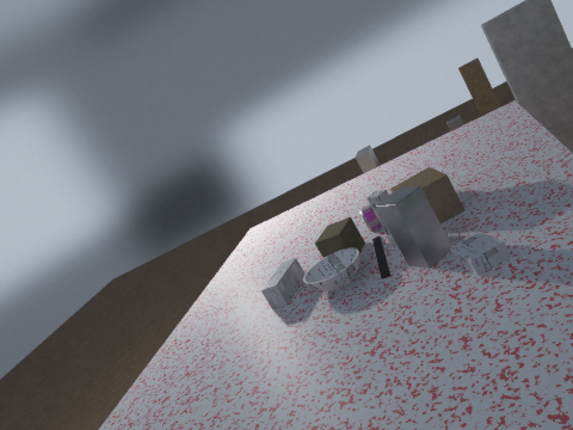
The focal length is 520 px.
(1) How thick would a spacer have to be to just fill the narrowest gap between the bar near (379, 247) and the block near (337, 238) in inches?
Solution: 0.7 in
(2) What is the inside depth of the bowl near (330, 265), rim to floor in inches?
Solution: 1.4 in
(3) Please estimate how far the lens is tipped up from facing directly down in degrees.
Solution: 78 degrees
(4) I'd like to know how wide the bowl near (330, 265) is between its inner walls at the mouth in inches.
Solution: 4.2 in
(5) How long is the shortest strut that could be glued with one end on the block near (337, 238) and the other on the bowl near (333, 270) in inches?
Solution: 0.5 in
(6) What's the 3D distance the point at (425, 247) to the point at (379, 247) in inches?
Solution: 7.4 in
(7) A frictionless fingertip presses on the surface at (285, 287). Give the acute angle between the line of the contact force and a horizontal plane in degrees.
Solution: 0 degrees
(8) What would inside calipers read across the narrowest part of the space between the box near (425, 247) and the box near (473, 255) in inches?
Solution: 1.6 in
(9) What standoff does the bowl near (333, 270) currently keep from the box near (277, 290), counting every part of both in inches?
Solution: 2.1 in
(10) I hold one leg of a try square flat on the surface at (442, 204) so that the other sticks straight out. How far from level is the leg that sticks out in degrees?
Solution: 0 degrees
